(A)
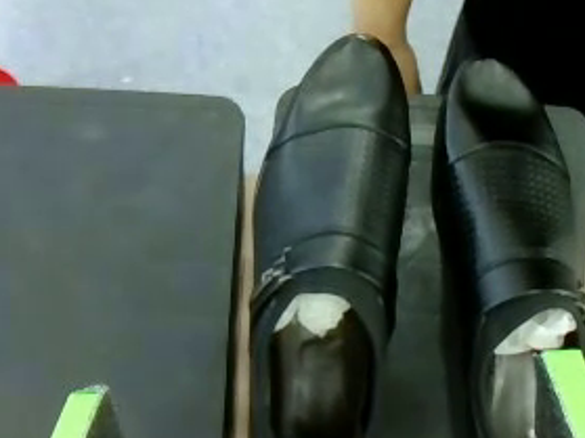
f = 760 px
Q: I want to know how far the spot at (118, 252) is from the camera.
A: 47.9 cm.
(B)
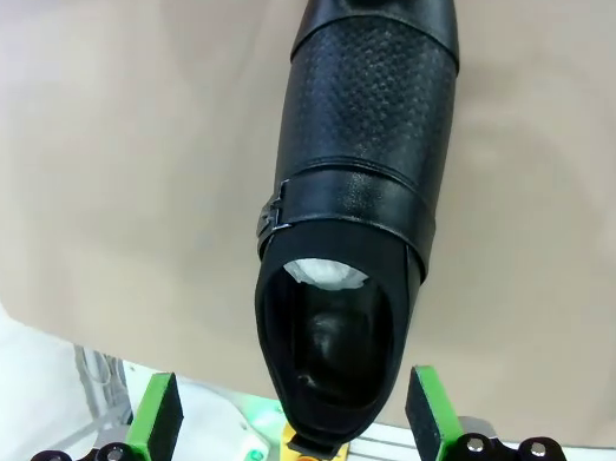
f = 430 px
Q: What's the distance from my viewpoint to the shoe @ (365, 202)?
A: The depth is 16.7 cm.
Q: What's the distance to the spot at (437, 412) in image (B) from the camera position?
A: It's 10.3 cm away.
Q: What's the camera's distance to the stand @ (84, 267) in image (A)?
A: Roughly 47.9 cm from the viewpoint.
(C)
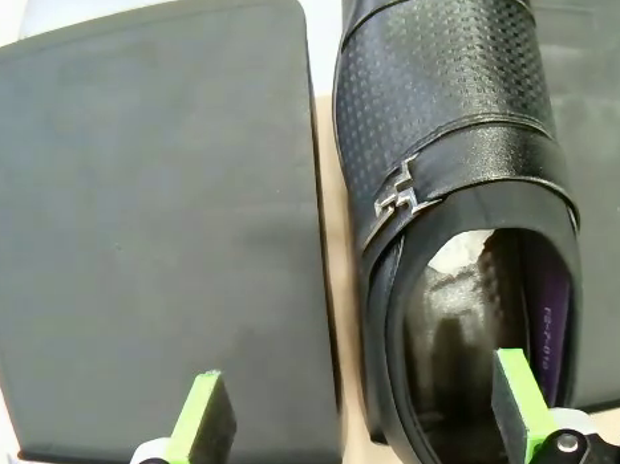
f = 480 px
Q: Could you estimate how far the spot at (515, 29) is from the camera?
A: Roughly 17.2 cm from the viewpoint.
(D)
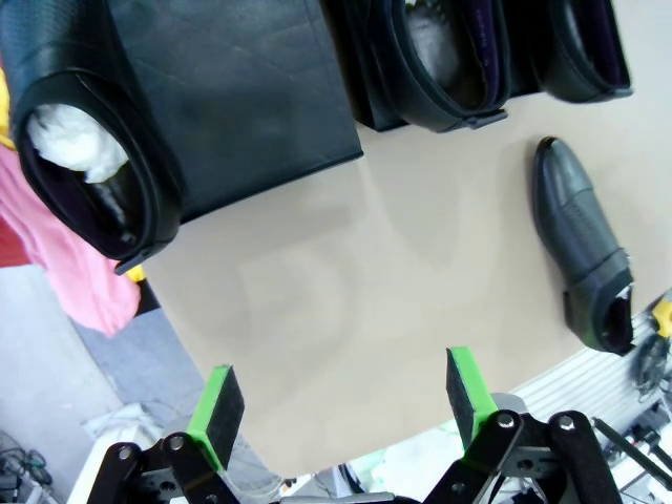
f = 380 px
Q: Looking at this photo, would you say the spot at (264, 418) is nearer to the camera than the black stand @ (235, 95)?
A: nope
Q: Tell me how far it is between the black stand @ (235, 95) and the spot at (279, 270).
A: Roughly 17.9 cm in a straight line.
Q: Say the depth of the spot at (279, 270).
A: 37.1 cm from the camera.
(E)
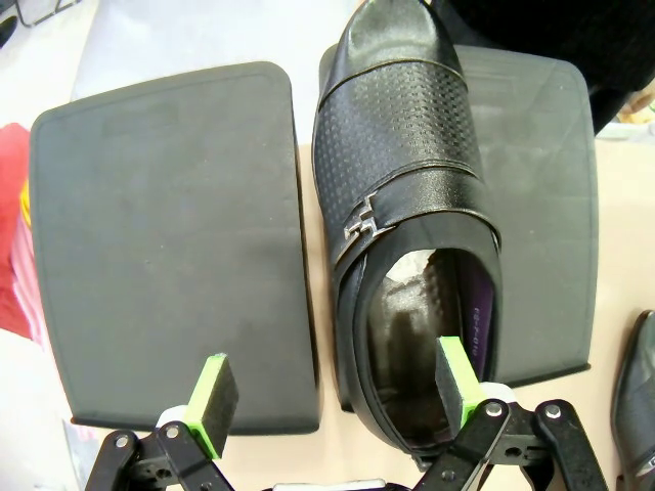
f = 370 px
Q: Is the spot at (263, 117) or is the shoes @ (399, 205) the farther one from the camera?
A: It would be the spot at (263, 117).
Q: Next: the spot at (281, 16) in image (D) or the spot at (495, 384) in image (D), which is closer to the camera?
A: The spot at (281, 16) in image (D) is nearer.
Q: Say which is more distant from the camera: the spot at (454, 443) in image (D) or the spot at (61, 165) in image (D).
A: The spot at (454, 443) in image (D) is further away.
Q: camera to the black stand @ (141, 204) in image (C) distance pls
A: That's 23.1 cm.
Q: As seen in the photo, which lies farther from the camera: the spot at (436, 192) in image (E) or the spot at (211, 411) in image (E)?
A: The spot at (436, 192) in image (E), by depth.
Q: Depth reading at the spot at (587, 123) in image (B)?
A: Depth: 20.1 cm.
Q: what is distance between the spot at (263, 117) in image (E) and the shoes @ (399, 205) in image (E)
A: 11.7 cm or so.
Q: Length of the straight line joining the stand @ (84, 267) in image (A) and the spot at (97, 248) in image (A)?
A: approx 1.5 cm
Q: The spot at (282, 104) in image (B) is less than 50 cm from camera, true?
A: yep
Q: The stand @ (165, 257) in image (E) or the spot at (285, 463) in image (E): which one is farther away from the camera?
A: The spot at (285, 463) in image (E) is farther.
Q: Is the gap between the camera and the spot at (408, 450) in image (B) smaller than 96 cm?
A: yep
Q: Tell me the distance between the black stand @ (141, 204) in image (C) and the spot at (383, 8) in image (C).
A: Straight line: 14.6 cm.
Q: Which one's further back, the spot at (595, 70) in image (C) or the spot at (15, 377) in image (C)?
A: That would be the spot at (15, 377) in image (C).
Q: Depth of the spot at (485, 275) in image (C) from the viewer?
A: About 18.4 cm from the camera.
